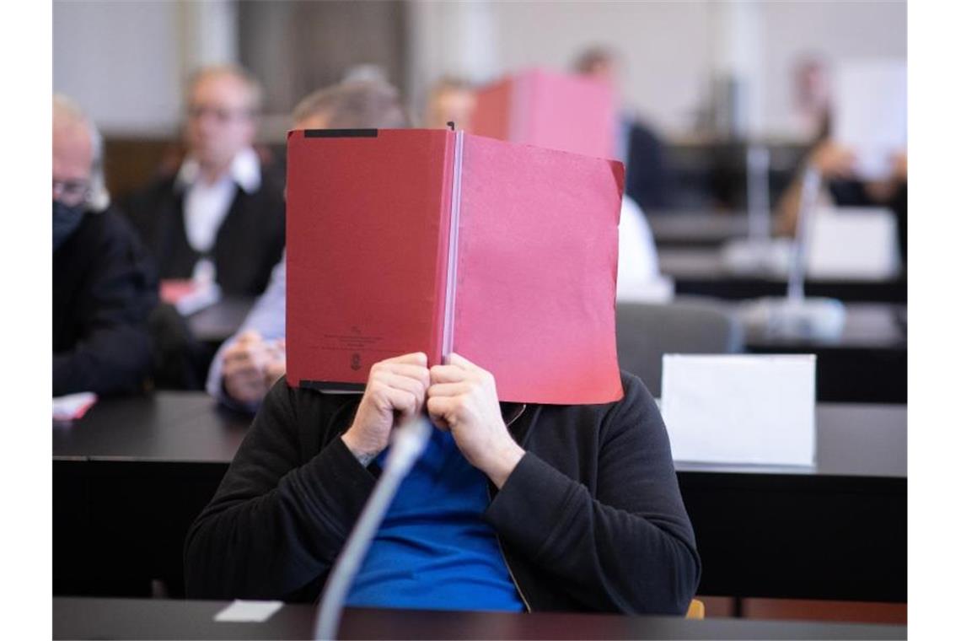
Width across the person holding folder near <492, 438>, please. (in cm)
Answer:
It measures about 58.1 cm.
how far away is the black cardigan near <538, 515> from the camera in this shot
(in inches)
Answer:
About 96.2 in from the camera.
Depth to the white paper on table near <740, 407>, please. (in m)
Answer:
That's 3.067 m.
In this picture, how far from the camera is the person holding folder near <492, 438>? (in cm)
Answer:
241.5 cm from the camera.
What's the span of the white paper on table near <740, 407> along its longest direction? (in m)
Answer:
I make the white paper on table near <740, 407> about 0.228 m.
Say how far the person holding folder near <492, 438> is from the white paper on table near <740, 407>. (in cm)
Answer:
Close to 75.2 cm.
